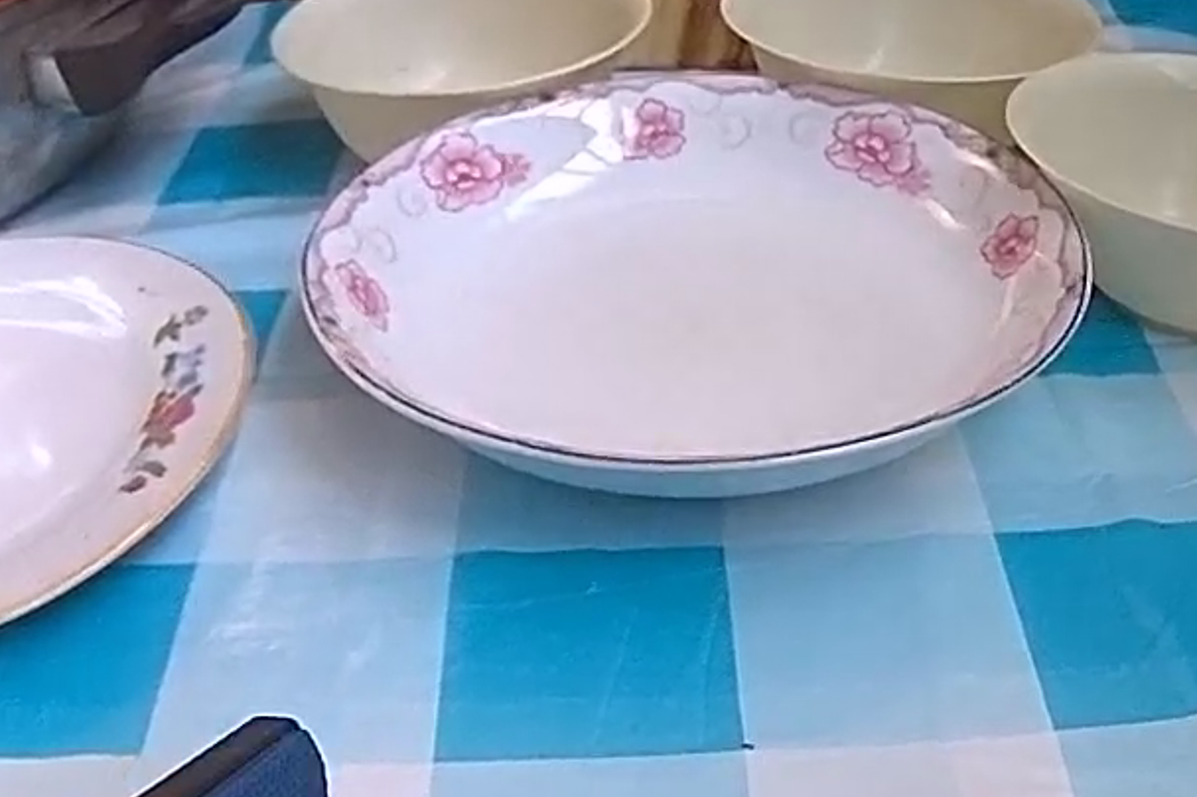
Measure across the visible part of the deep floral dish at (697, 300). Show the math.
True size: about 17.7 cm
Opposite edges: (301, 271), (1087, 299)
Size in the image = sqrt((1087 - 301)^2 + (299 - 271)^2) = 786 px
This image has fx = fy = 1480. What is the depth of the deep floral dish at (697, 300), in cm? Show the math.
Depth = focal length * true size / size in the image = 1480 * 17.7 / 786 = 33.3 cm
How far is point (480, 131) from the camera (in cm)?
38.6
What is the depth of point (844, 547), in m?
0.301
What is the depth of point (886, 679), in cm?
27.0
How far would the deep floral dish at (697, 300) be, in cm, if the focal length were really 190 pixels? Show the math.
Depth = focal length * true size / size in the image = 190 * 17.7 / 786 = 4.3 cm
